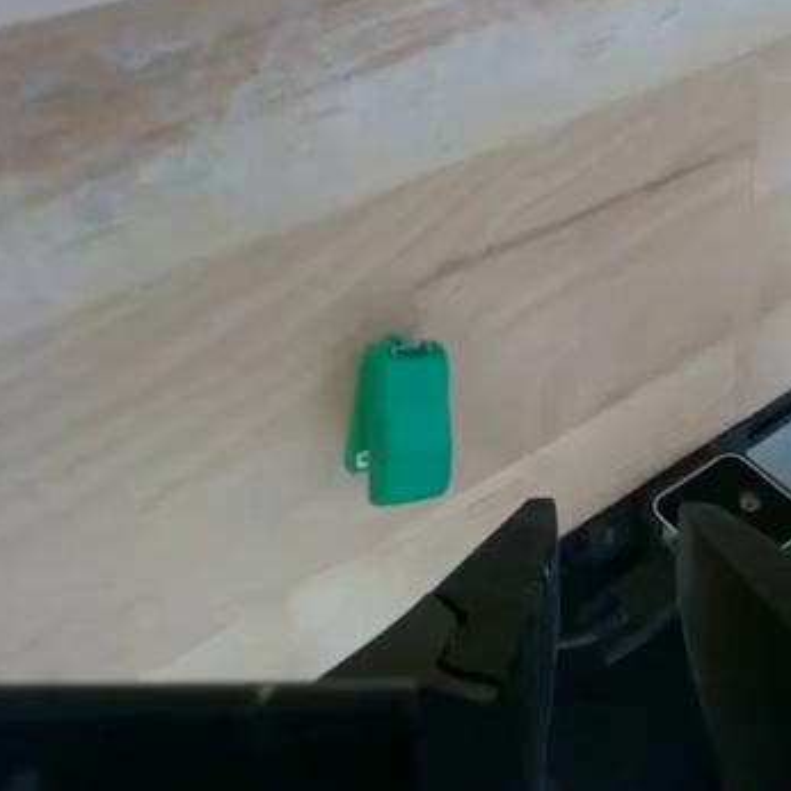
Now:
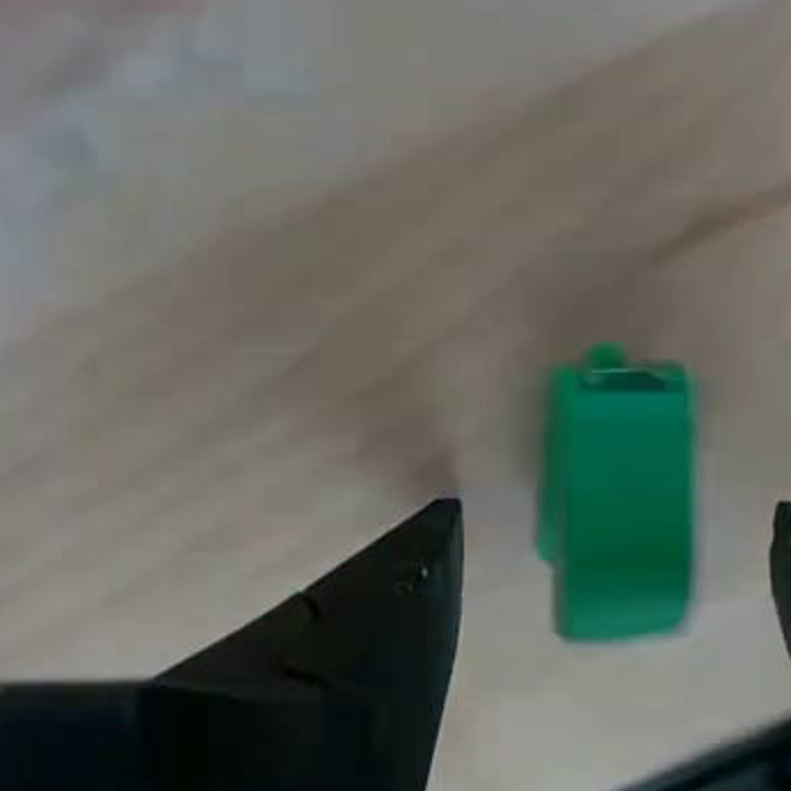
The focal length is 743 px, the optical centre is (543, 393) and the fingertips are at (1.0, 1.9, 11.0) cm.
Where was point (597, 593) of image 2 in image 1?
[399, 476]
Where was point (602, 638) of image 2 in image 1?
[396, 503]
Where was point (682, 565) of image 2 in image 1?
[447, 460]
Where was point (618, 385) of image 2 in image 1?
[407, 354]
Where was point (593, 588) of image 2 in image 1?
[396, 474]
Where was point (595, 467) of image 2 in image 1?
[398, 402]
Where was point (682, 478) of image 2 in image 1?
[446, 408]
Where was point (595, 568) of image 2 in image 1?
[398, 461]
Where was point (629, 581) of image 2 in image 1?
[418, 469]
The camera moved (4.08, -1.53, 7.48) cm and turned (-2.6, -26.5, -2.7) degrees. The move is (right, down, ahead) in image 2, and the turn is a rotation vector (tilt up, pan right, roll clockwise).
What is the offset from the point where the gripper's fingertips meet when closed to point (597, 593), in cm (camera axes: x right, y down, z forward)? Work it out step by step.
Match in image 1: (399, 476)
Lens distortion: small
Corrected for the turn = (399, 476) rotated by (2.6, 26.5, 2.7) degrees = (746, 444)
Parallax in x = 746 - 597 = 149 px
Pixels from centre = 746 - 543 = 203 px
Depth = (focal length · move right - pixels from centre · move ahead) / parallax = (743 · 4.08 - 203 · 7.48) / 149 = (3031.44 - 1518.44) / 149 = 1513 / 149 = 10.2 cm
Right of the camera = (x - centre x) · depth / focal length = (597 - 543) · 10.2 / 743 = 0.7 cm
Down from the camera = (y - centre y) · depth / focal length = (593 - 393) · 10.2 / 743 = 2.7 cm
From the fingertips = (right, down, depth) - fingertips = (0.7, 2.7, 10.2) - (1.0, 1.9, 11.0) = (-0.3, 0.8, -0.8) cm
If I closed now, would that point be between the fingertips? yes
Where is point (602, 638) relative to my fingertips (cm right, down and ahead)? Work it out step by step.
Match in image 1: (396, 503)
Lens distortion: small
Corrected for the turn = (396, 503) rotated by (2.6, 26.5, 2.7) degrees = (742, 471)
Parallax in y = 471 - 638 = -167 px
Pixels from centre = 471 - 393 = 78 px
Depth = (focal length · move down - pixels from centre · move ahead) / parallax = (743 · (-1.53) - 78 · 7.48) / (-167) = (-1136.79 - 583.44) / (-167) = -1720.23 / (-167) = 10.3 cm
Right of the camera = (x - centre x) · depth / focal length = (602 - 543) · 10.3 / 743 = 0.8 cm
Down from the camera = (y - centre y) · depth / focal length = (638 - 393) · 10.3 / 743 = 3.4 cm
From the fingertips = (right, down, depth) - fingertips = (0.8, 3.4, 10.3) - (1.0, 1.9, 11.0) = (-0.2, 1.5, -0.7) cm
If I closed now, would that point be between the fingertips? maybe
